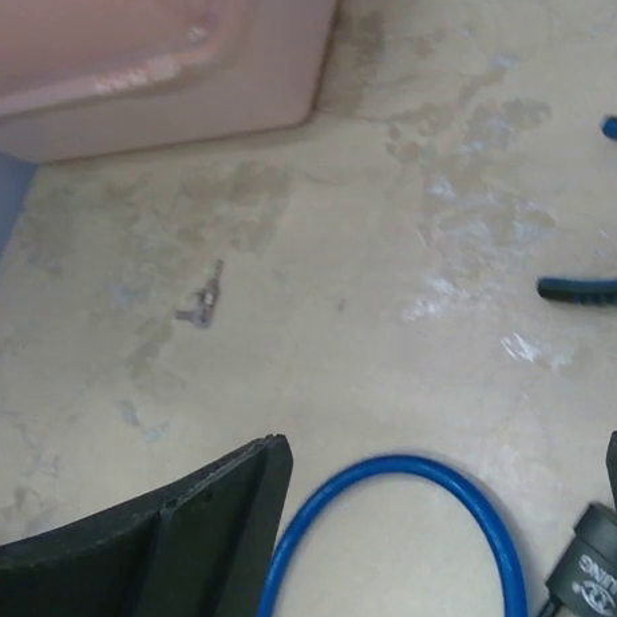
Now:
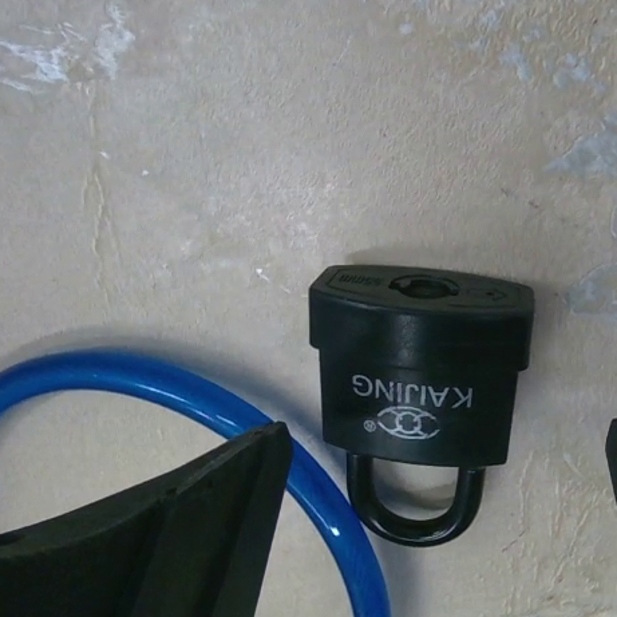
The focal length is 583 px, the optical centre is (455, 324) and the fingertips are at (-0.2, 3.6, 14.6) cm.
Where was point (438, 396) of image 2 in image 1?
out of view
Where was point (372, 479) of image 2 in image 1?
out of view
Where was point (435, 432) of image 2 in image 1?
[609, 613]
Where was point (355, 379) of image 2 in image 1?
[583, 557]
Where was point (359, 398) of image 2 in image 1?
[580, 569]
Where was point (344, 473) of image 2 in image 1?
[540, 605]
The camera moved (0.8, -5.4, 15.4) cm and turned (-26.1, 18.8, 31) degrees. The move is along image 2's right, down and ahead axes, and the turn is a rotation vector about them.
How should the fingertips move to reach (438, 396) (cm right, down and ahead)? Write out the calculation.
Same point in image 1: out of view, so can't triangulate
Depth ≈ 14.8 cm
Right of the camera = (x − centre x) × depth ÷ focal length = (438 − 455) × 14.8 ÷ 583 = -0.4 cm
Down from the camera = (y − centre y) × depth ÷ focal length = (396 − 324) × 14.8 ÷ 583 = 1.8 cm
From the fingertips = (right, down, depth) − fingertips = (-0.4, 1.8, 14.8) − (-0.2, 3.6, 14.6) = (-0.2, -1.8, 0.2) cm
Would closing now pinch that exact spot? maybe
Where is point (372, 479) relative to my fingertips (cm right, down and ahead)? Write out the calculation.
Same point in image 1: out of view, so can't triangulate
Depth ≈ 18.0 cm
Right of the camera = (x − centre x) × depth ÷ focal length = (372 − 455) × 18.0 ÷ 583 = -2.6 cm
Down from the camera = (y − centre y) × depth ÷ focal length = (479 − 324) × 18.0 ÷ 583 = 4.8 cm
From the fingertips = (right, down, depth) − fingertips = (-2.6, 4.8, 18.0) − (-0.2, 3.6, 14.6) = (-2.4, 1.2, 3.4) cm
Would closing now pinch that exact spot? no
